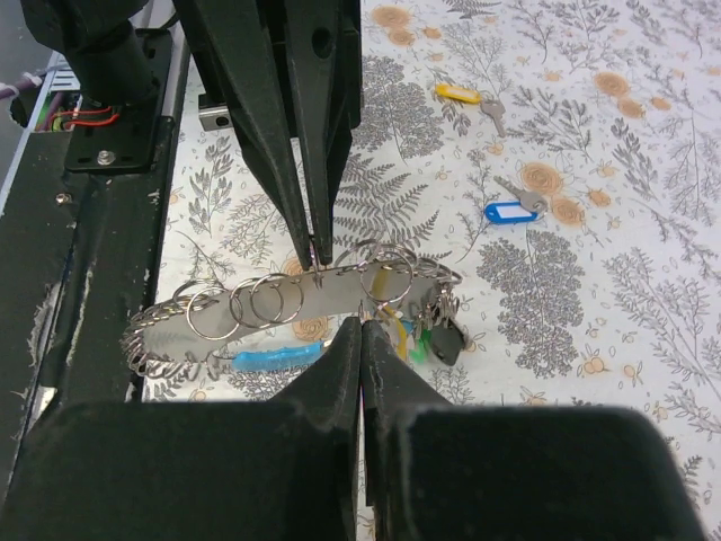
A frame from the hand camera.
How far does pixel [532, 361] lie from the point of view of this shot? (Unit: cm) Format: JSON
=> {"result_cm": 32.2}
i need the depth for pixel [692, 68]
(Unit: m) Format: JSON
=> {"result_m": 0.510}
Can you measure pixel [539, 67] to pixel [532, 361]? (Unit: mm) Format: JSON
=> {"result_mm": 350}
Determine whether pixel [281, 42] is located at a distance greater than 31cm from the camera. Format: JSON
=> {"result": false}
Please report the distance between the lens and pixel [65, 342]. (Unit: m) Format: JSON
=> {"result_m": 0.306}
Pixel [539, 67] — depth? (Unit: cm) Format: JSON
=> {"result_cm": 49.1}
